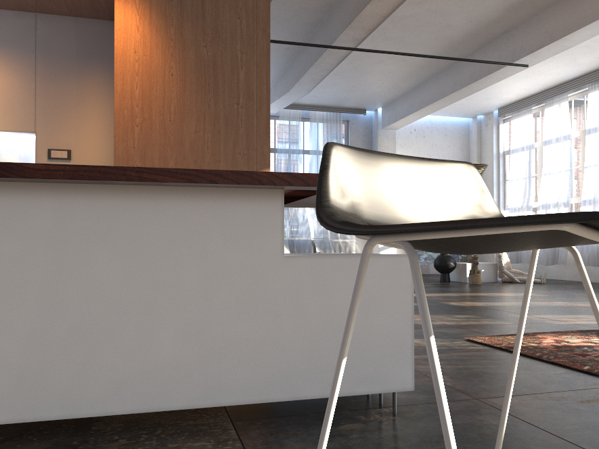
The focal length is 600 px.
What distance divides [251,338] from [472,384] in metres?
1.31

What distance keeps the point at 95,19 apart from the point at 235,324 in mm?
3414

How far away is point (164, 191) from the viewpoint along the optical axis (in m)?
2.18

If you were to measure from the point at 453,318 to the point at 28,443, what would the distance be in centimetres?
423

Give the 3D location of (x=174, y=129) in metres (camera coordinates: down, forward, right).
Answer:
(-0.66, 4.28, -0.87)

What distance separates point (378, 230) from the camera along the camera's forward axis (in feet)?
2.04

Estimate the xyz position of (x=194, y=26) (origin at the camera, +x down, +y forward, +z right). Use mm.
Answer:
(-1407, 4335, -741)

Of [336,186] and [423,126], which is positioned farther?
[423,126]

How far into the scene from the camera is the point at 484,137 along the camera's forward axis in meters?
14.7

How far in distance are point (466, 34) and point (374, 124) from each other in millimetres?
5340

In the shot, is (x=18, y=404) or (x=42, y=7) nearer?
(x=18, y=404)

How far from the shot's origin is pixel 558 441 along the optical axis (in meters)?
2.05

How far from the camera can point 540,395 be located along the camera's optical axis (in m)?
2.70

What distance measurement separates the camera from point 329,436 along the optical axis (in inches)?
85.2

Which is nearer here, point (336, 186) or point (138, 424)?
point (336, 186)

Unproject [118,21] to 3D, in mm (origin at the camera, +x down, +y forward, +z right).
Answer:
(-1387, 4211, -1235)

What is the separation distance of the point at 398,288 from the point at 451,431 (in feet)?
6.09

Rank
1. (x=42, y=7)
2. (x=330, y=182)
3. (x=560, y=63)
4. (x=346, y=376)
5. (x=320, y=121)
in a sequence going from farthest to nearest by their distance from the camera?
(x=320, y=121), (x=560, y=63), (x=42, y=7), (x=346, y=376), (x=330, y=182)

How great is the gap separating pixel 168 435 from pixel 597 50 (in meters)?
10.0

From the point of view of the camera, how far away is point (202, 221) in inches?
87.1

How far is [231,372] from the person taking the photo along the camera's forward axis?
7.27 ft

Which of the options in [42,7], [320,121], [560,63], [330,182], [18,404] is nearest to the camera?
[330,182]

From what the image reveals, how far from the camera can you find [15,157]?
4766 mm
